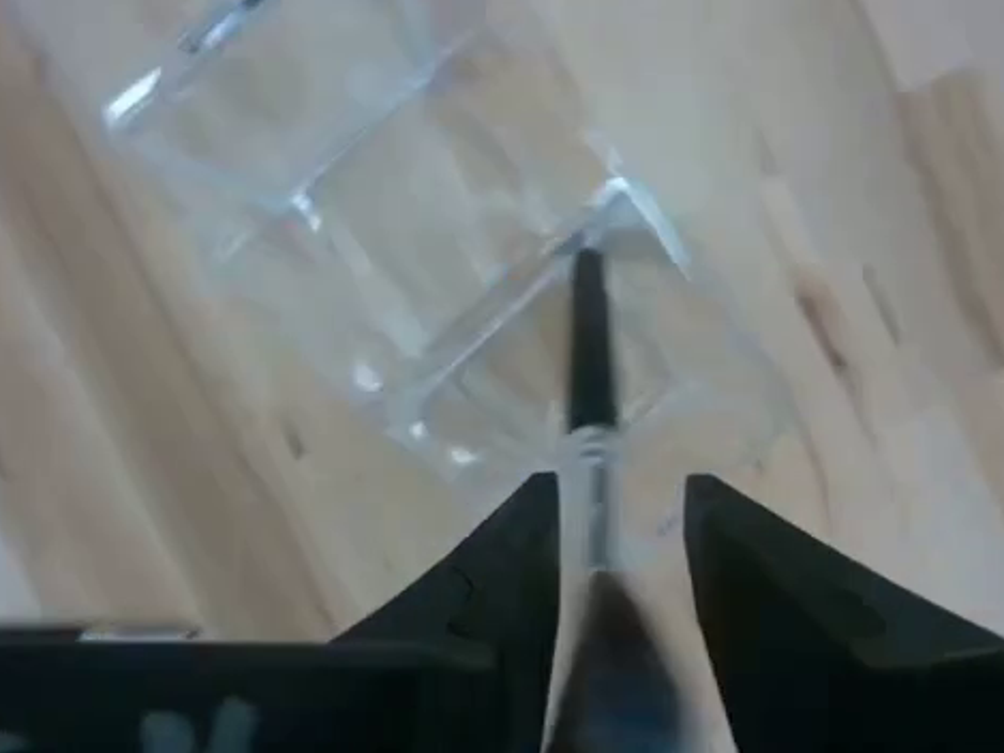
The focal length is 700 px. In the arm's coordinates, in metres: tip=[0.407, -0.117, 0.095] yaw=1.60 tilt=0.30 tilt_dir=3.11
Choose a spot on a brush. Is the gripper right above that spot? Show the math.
Brush: pixel (591, 386)
Spot straight below the gripper: (586, 418)
Offset right in the image ≈ 0.001 m
Offset up in the image ≈ 0.010 m
Image right, in the arm's axes = (cos(yaw), sin(yaw)) = (cos(1.60), sin(1.60)) = (-0.029, 1.000)
Image up, in the arm's axes = (-sin(yaw), cos(yaw)) = (-1.000, -0.029)
Move = offset right × image right + offset up × image up = 0.001 × (-0.029, 1.000) + 0.010 × (-1.000, -0.029) = (-0.010, 0.001) m
Target = tip + move = (0.407, -0.117) + (-0.010, 0.001) = (0.397, -0.116) m
Distance to move = √((-0.010)² + 0.001²) = 0.010 m
Lined up (within 0.02 m)? 0.010 < 0.02, so yes
